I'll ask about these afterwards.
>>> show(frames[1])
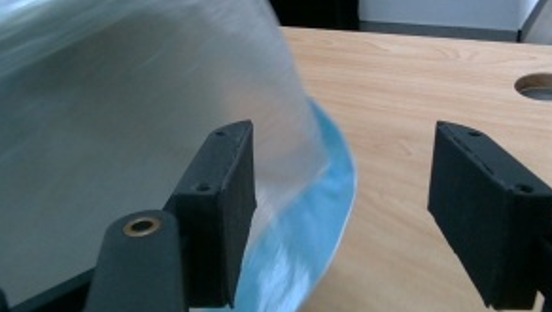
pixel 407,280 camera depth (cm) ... 24
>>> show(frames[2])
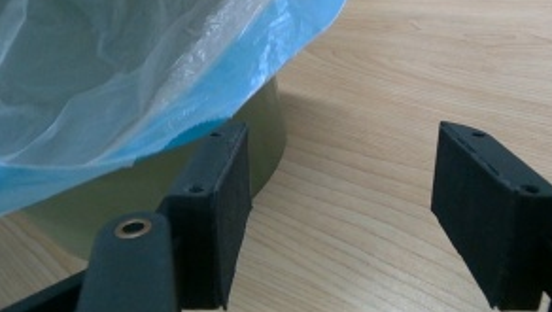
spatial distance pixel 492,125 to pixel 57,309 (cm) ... 22
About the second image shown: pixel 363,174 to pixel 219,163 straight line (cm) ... 15
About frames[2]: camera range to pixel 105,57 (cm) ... 15
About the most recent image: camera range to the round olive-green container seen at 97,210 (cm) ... 20
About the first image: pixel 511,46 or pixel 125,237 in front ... pixel 125,237
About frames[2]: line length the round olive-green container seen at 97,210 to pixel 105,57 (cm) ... 8
